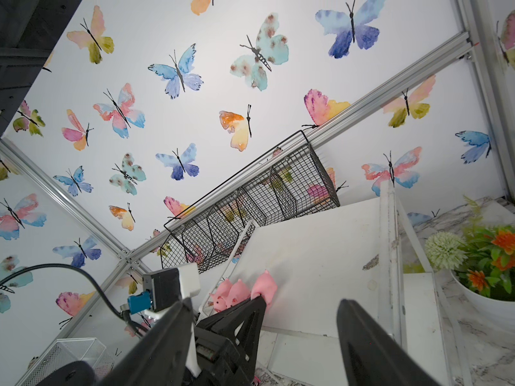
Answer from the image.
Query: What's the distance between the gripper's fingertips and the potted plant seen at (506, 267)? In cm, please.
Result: 44.4
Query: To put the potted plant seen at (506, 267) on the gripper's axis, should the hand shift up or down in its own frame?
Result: down
